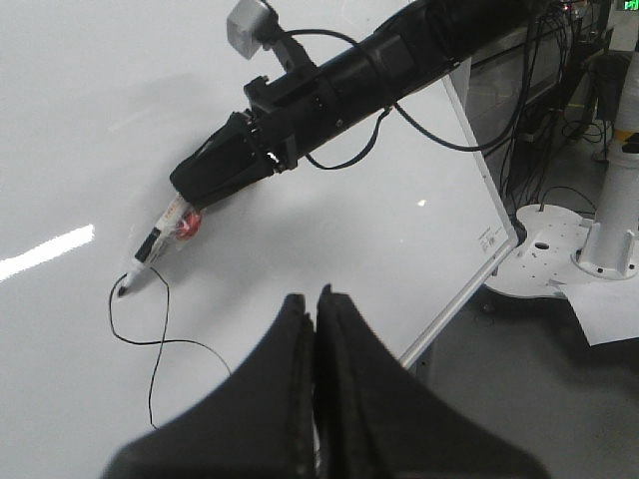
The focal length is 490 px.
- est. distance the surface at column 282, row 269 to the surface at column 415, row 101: 35.5 cm
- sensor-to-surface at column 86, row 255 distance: 37.4 cm
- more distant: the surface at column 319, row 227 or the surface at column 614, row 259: the surface at column 614, row 259
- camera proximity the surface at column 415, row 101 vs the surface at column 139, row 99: the surface at column 139, row 99
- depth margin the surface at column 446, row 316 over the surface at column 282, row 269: 17.4 cm
